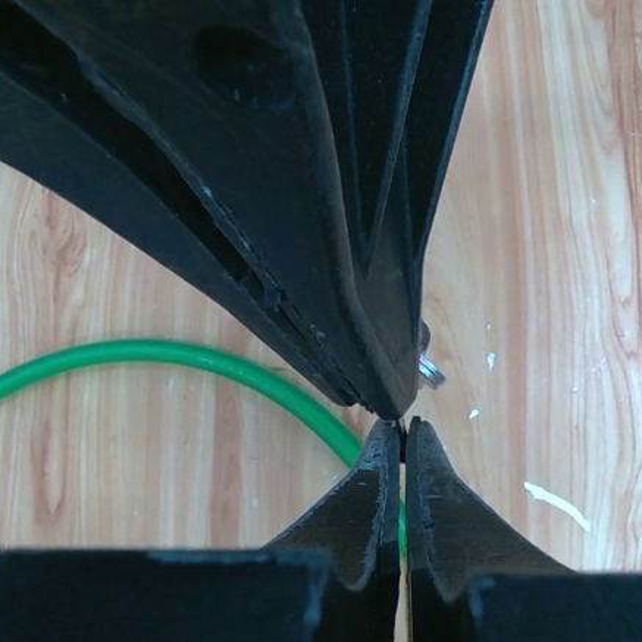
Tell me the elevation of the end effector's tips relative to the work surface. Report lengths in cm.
14.6
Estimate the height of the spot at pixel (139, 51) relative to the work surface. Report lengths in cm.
25.3
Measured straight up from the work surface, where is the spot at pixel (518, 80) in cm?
0.0
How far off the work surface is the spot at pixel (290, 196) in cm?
23.4
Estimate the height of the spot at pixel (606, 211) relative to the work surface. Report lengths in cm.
0.0
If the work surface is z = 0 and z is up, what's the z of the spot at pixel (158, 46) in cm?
25.3
